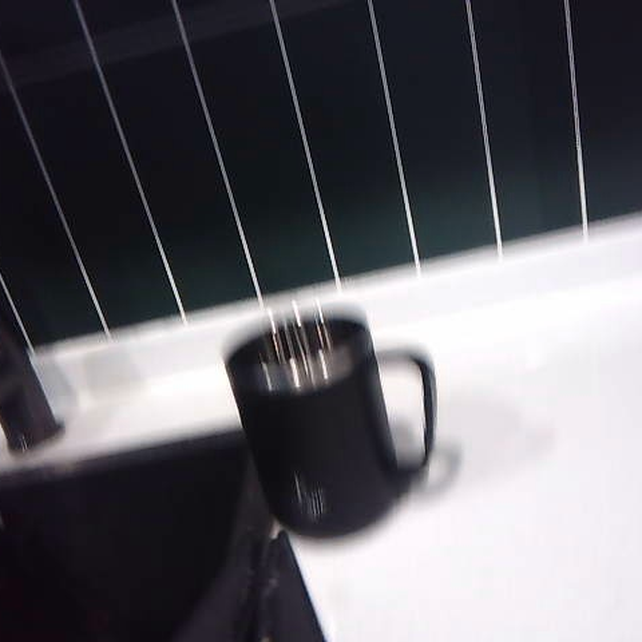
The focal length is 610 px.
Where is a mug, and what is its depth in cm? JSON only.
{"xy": [305, 384], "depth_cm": 31.2}
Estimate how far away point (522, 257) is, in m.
0.557
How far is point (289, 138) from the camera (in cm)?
53.2
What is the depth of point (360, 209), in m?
0.555
